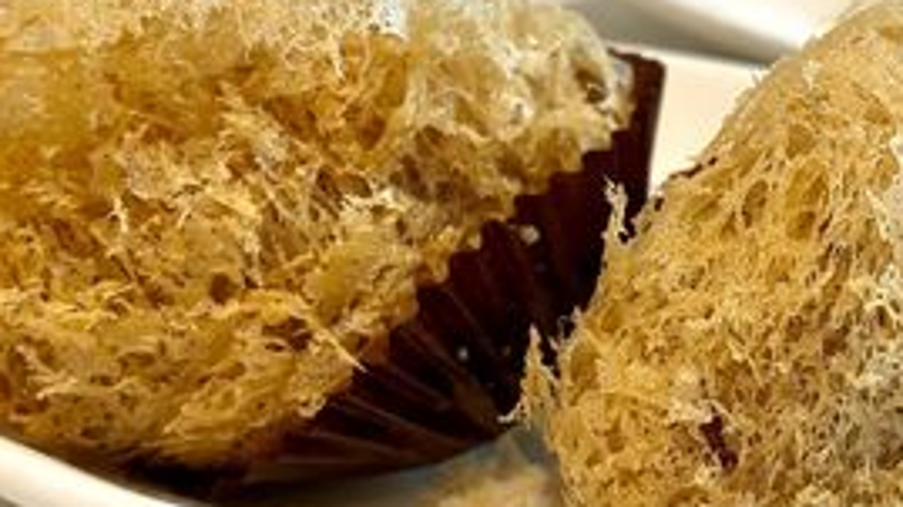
Operator: Need depth of the golden crispy pastry seen at (x=891, y=280) from the camera. Use inches. Roughly is fine.
Robot: Around 10 in
Operator: If you measured straight from the golden crispy pastry seen at (x=891, y=280) to the spot at pixel (x=260, y=287) with a ruler, what would you get in inches? Roughly is fine.
Robot: Around 2 in
Operator: What's the distance from my viewpoint to the spot at pixel (x=874, y=468) in inches? Roughly is fine.
Robot: Around 10 in
Operator: For the log: distance between the brown paper cup liner seen at (x=468, y=327) and the brown dessert item seen at (x=270, y=189) in inches? Roughly is fine.
Robot: Around 1 in
